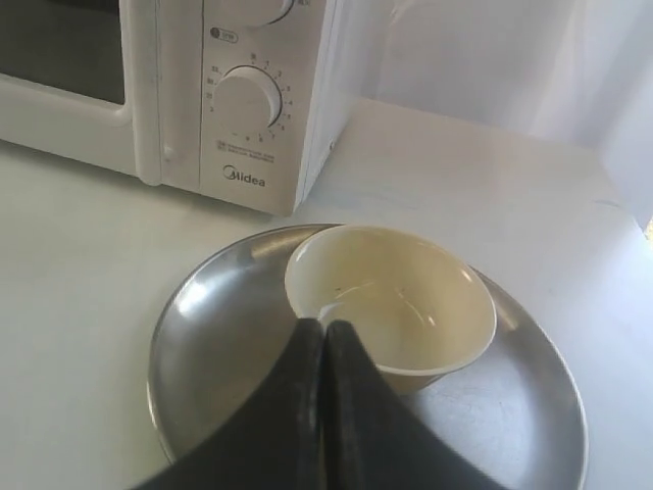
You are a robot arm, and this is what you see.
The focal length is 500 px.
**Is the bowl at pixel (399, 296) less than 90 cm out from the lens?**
yes

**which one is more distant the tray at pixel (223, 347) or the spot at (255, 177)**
Between the spot at (255, 177) and the tray at pixel (223, 347), the one that lies farther from the camera is the spot at (255, 177).

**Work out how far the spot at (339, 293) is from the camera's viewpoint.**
The distance from the camera to the spot at (339, 293) is 36.2 cm.

